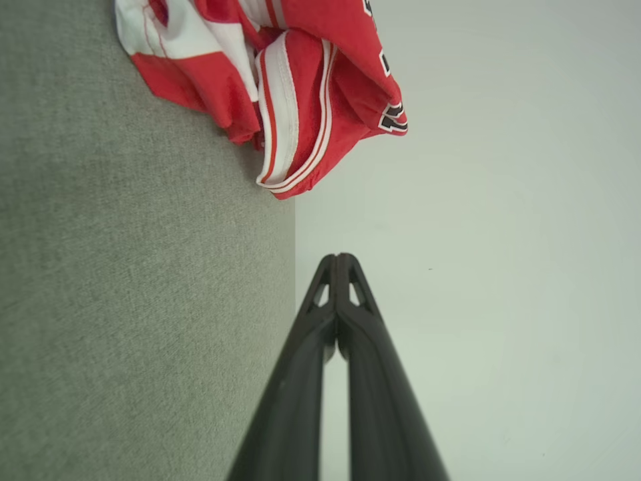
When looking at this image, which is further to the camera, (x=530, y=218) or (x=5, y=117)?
(x=530, y=218)

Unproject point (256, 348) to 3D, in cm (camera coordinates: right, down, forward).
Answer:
(-6.3, 10.5, 32.1)

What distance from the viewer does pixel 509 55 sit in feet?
1.446

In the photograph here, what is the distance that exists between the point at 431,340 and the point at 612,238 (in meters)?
0.316

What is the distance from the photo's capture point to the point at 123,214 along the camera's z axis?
5.16 inches

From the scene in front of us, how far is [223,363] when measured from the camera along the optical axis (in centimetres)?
24.8

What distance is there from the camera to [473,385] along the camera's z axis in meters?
0.537

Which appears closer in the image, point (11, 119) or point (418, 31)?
point (11, 119)

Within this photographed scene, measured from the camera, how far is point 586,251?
47.9 centimetres

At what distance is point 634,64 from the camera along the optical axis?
1.378 feet

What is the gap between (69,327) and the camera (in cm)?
11.6

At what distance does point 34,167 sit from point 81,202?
19 millimetres

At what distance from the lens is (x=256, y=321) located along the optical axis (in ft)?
1.022

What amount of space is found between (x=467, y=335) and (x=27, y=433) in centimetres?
53.5

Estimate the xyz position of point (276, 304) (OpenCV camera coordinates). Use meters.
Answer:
(-0.050, 0.073, 0.373)

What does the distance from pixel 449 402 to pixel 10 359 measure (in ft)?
1.963

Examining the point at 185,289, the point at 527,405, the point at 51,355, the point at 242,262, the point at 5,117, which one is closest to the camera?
the point at 5,117

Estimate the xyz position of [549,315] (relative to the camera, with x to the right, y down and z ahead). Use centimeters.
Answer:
(35.8, 11.8, 49.8)

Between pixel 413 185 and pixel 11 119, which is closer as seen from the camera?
pixel 11 119

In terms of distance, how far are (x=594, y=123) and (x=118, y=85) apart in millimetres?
582

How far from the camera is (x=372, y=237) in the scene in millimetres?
530

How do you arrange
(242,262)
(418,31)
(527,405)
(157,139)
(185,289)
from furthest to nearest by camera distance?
(527,405) > (418,31) > (242,262) > (185,289) > (157,139)

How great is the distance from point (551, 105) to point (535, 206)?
146 millimetres
